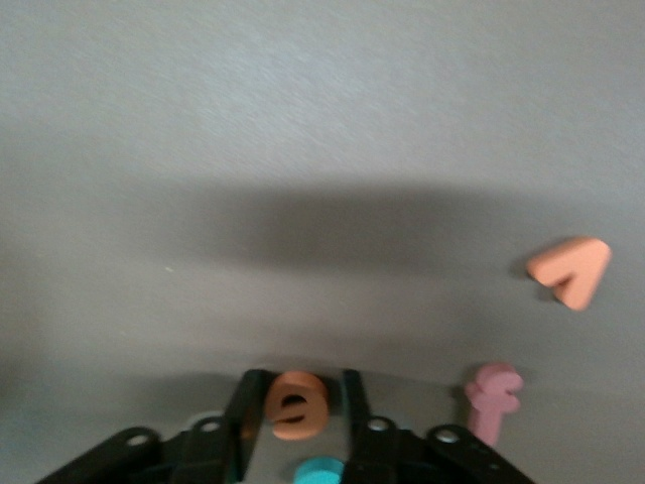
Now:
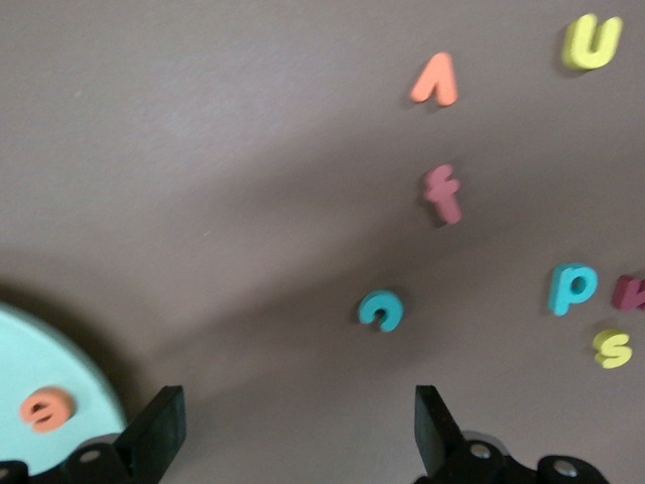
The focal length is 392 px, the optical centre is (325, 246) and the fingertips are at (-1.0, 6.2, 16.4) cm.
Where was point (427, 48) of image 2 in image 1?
[588, 222]
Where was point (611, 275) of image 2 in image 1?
out of view
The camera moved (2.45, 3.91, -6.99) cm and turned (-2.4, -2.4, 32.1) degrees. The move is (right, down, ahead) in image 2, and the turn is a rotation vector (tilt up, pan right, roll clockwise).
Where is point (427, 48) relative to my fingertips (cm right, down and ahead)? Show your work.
Match in image 1: (588, 222)
Lens distortion: small
With the camera's turn undone = (588, 222) rotated by (2.4, 2.4, -32.1) degrees = (555, 59)
Disparity in x = 555 - 427 = 128 px
Pixels from centre = 555 - 325 = 230 px
Depth = (focal length * move right - pixels from centre * move ahead) / disparity = (392 * 2.45 - 230 * (-6.99)) / 128 = (960.4 - (-1607.7)) / 128 = 2568.1 / 128 = 20.1 cm
Right of the camera = (x - centre x) * depth / focal length = (427 - 325) * 20.1 / 392 = 5.2 cm
Down from the camera = (y - centre y) * depth / focal length = (48 - 246) * 20.1 / 392 = -10.2 cm
From the fingertips = (right, down, depth) - fingertips = (5.2, -10.2, 20.1) - (-1.0, 6.2, 16.4) = (6.2, -16.4, 3.7) cm
Between the fingers? no
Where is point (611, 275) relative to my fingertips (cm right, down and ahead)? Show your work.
Match in image 1: out of view, so can't triangulate
Depth ~ 24.4 cm
Right of the camera ~ 18.0 cm
Down from the camera ~ 1.8 cm
From the fingertips = (right, down, depth) - fingertips = (18.0, 1.8, 24.4) - (-1.0, 6.2, 16.4) = (19.0, -4.4, 8.0) cm
Between the fingers? no
